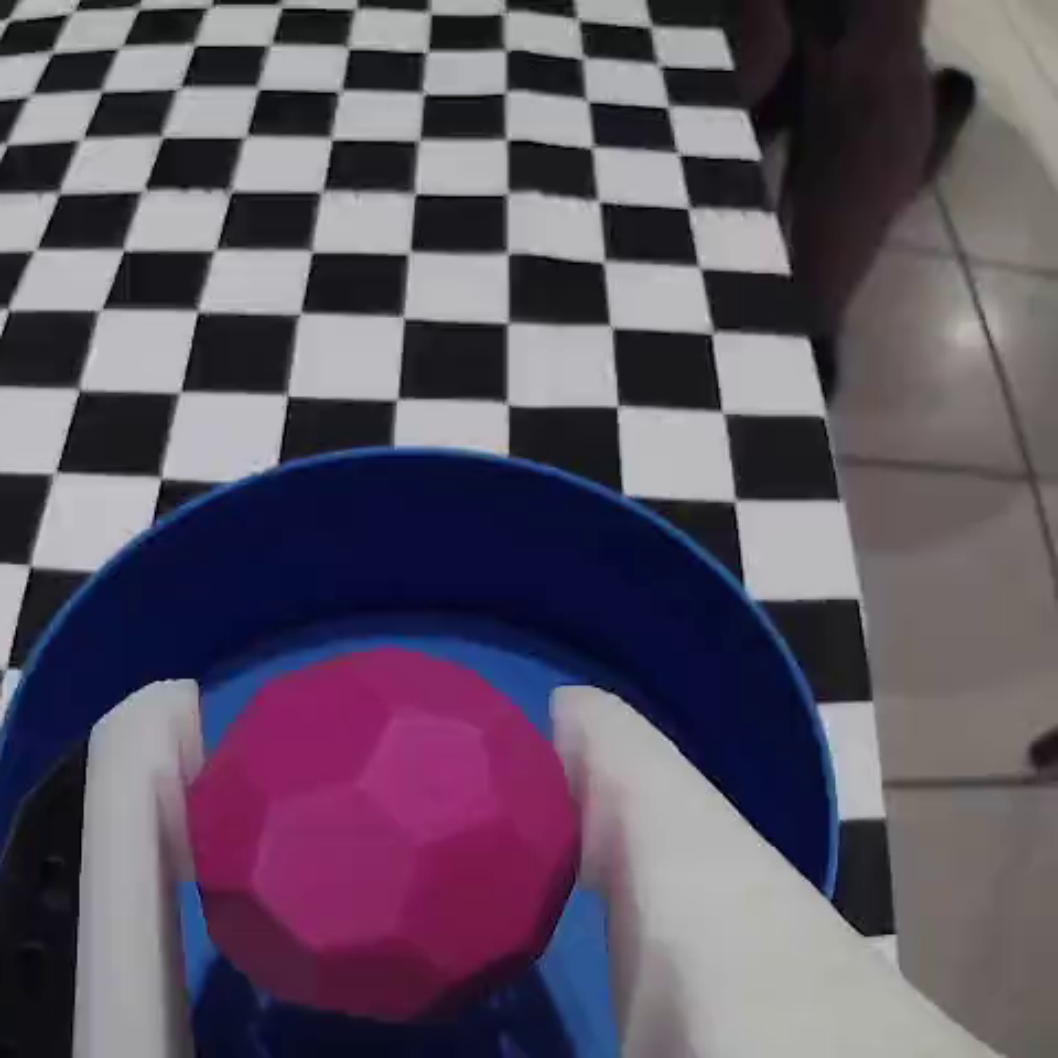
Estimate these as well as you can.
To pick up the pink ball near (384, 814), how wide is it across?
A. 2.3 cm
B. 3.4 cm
B
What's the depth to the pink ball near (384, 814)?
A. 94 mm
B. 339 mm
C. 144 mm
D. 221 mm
A
